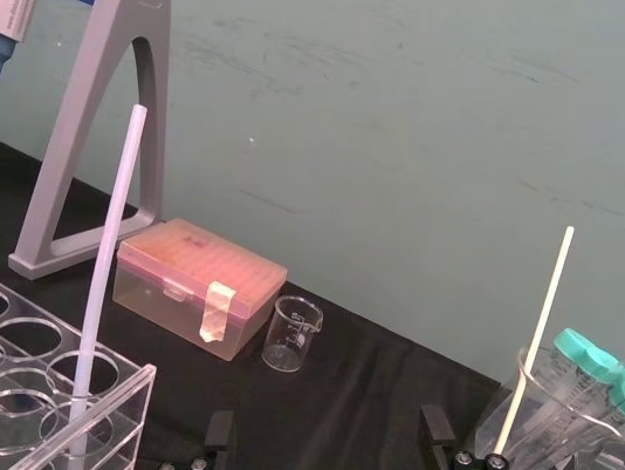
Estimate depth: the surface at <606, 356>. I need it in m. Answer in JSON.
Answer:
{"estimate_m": 0.298}
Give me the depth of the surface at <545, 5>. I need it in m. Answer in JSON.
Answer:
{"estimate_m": 0.604}
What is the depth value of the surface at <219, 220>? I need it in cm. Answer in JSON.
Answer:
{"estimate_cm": 82.8}
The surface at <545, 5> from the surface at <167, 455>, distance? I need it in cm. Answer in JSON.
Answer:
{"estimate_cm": 66.3}
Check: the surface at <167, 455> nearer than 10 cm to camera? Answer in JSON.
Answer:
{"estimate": false}
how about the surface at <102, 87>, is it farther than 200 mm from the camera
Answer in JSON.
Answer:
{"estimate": true}
